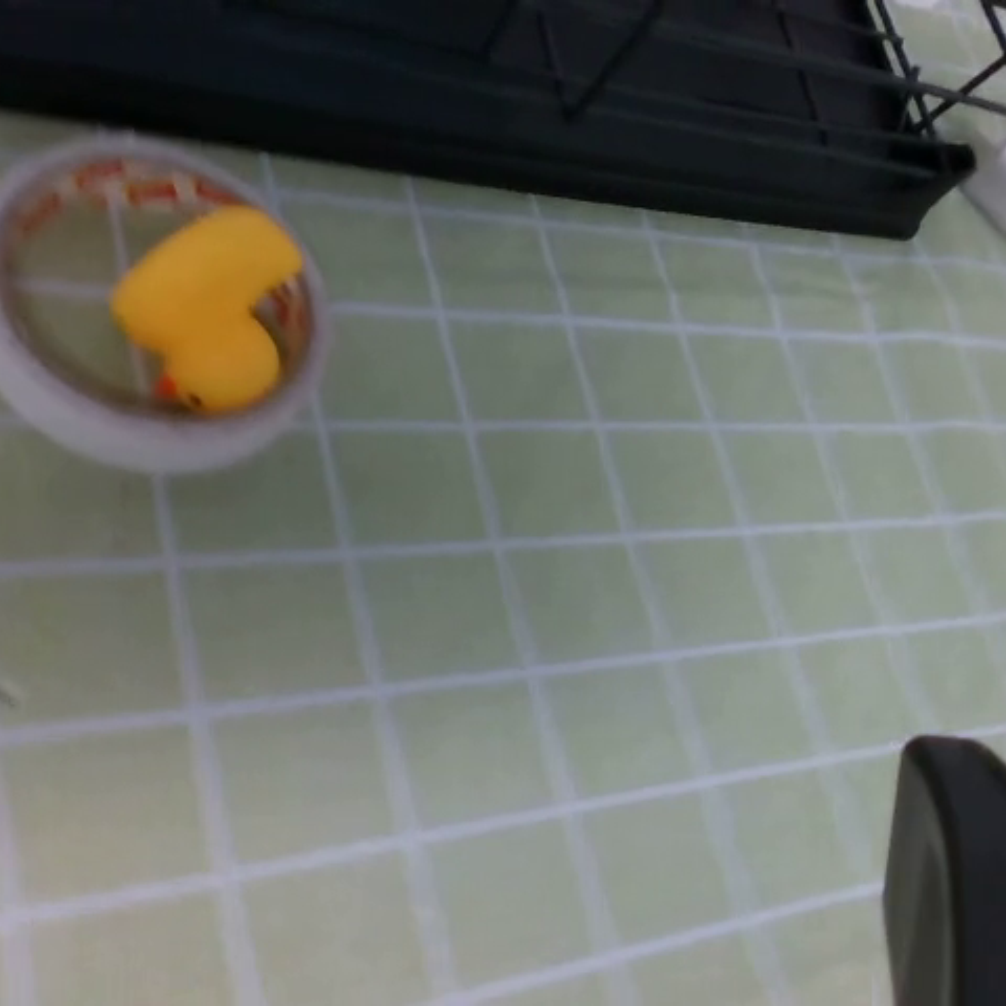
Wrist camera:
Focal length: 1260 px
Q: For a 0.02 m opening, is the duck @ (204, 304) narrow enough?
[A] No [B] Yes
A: A
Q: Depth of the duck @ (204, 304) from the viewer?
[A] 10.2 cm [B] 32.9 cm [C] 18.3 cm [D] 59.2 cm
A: B
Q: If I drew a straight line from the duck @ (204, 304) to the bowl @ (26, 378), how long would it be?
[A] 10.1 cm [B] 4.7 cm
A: B
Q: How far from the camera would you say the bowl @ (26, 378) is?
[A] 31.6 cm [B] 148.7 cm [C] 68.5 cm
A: A
